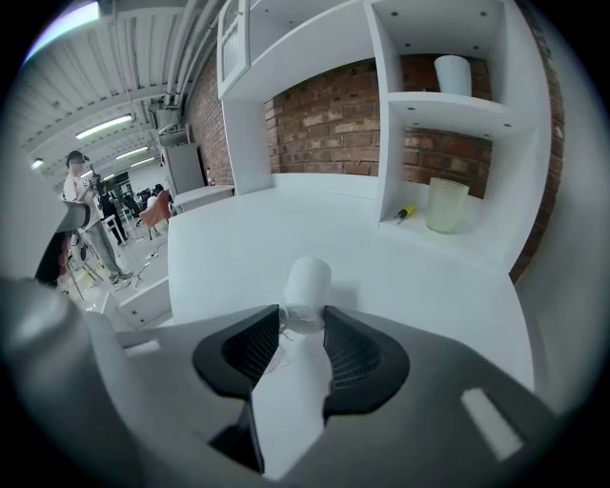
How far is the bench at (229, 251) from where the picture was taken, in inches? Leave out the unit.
9.8

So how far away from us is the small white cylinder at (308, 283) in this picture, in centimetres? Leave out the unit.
10.9

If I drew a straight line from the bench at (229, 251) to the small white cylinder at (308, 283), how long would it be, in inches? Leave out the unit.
7.9

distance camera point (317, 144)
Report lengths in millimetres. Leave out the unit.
615

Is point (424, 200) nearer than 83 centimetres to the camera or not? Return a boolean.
True

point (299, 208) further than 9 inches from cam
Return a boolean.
True

